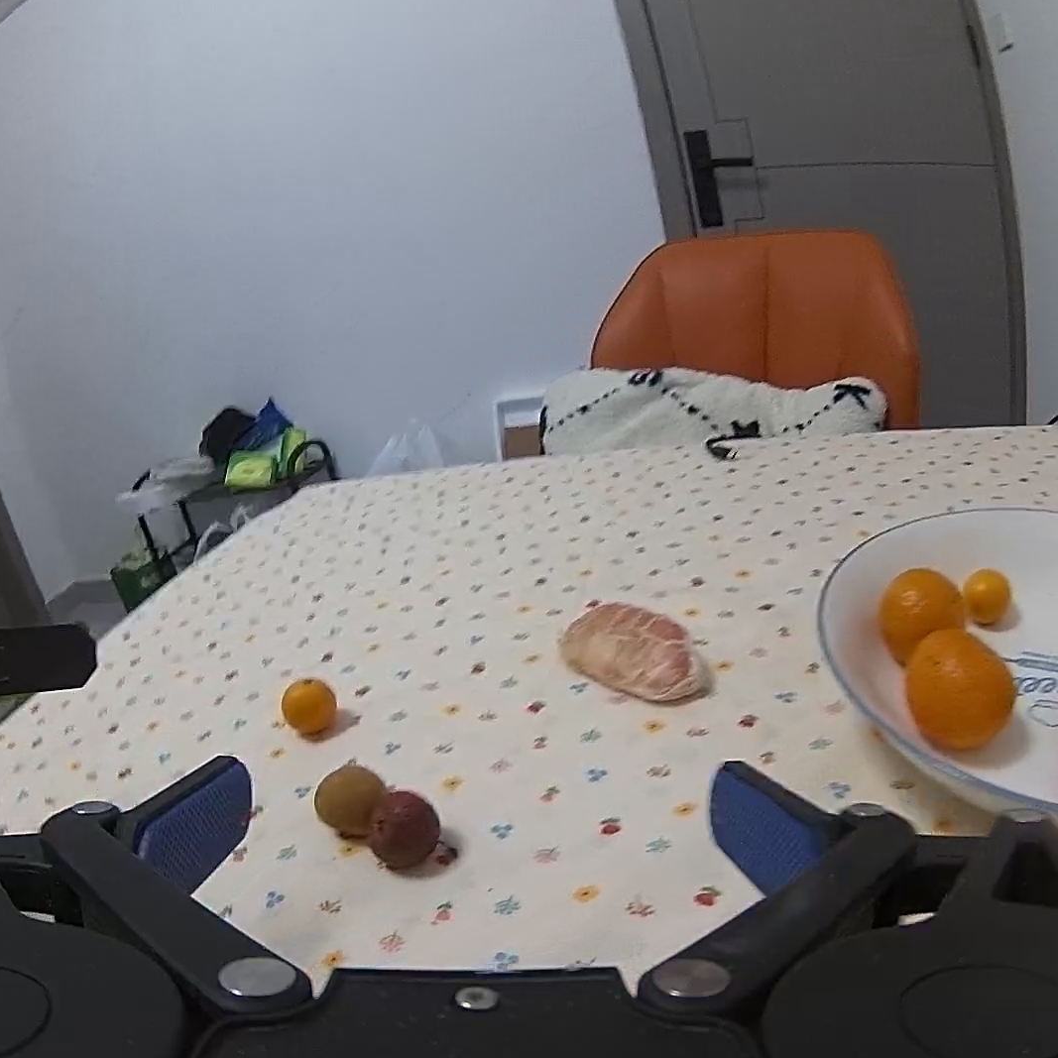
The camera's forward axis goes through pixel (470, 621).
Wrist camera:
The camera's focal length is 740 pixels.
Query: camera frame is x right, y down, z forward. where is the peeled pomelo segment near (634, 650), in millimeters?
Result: [66, 26, 306]
